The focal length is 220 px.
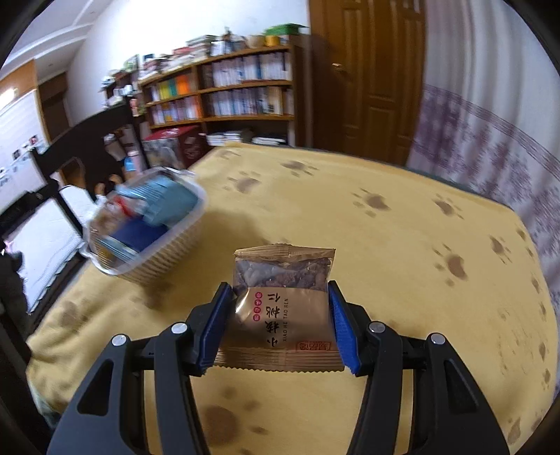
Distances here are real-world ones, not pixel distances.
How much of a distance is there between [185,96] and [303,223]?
6.068 ft

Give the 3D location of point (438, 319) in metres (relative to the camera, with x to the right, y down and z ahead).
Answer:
(0.181, 0.101, 0.178)

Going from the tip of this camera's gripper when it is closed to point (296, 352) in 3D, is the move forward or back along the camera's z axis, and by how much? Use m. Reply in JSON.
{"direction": "back", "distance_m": 0.039}

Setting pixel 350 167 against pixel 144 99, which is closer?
pixel 350 167

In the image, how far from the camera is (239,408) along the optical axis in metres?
0.140

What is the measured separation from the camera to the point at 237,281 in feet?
0.379

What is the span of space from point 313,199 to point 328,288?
0.800 feet

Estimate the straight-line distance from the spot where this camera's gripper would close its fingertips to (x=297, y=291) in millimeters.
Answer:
25

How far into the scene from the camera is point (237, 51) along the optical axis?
109.0 cm

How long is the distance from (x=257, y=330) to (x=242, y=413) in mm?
122

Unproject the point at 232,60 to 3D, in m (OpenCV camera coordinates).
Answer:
(-0.340, -1.253, 1.193)

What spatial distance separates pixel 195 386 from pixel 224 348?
0.396ft

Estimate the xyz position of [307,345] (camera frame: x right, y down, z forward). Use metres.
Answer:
(0.014, 0.055, 0.092)

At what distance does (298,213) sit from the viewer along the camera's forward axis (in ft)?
1.033

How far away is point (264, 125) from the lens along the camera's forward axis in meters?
1.606

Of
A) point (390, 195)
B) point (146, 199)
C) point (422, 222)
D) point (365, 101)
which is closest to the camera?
point (146, 199)

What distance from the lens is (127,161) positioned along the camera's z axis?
230.0cm

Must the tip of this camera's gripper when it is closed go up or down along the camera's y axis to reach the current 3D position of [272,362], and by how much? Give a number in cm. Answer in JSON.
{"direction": "down", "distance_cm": 2.7}

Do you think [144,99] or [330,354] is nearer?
[330,354]

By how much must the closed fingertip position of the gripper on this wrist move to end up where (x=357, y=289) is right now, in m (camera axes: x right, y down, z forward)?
(0.087, 0.030, 0.093)

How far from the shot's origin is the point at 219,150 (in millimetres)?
479

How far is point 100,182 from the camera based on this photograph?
0.507 meters

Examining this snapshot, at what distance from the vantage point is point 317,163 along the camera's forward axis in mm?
419

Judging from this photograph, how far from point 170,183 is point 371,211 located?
0.286 meters

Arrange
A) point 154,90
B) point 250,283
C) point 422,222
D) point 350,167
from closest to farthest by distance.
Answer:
point 250,283 < point 422,222 < point 350,167 < point 154,90

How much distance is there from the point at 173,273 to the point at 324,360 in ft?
0.731
